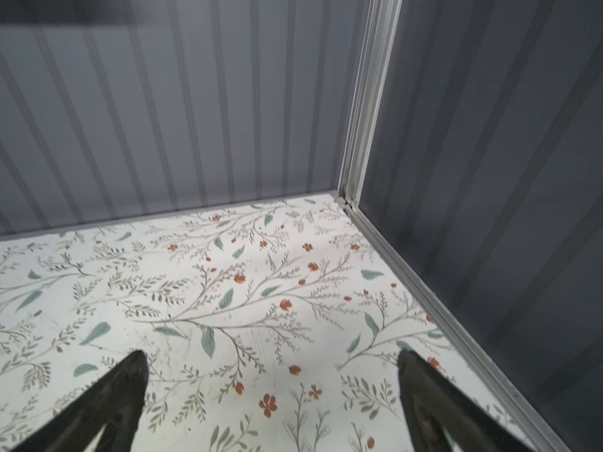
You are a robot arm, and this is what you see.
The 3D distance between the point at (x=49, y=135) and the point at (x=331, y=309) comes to nineteen inches.
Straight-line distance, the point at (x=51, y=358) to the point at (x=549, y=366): twenty inches.
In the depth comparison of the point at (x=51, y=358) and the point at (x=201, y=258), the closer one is the point at (x=51, y=358).
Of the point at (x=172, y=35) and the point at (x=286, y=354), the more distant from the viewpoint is the point at (x=172, y=35).
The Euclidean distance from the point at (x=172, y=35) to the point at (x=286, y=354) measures seventeen inches.
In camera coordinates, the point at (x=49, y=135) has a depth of fourteen inches.
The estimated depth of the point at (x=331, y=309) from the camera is thirteen inches.
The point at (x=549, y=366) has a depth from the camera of eleven inches.
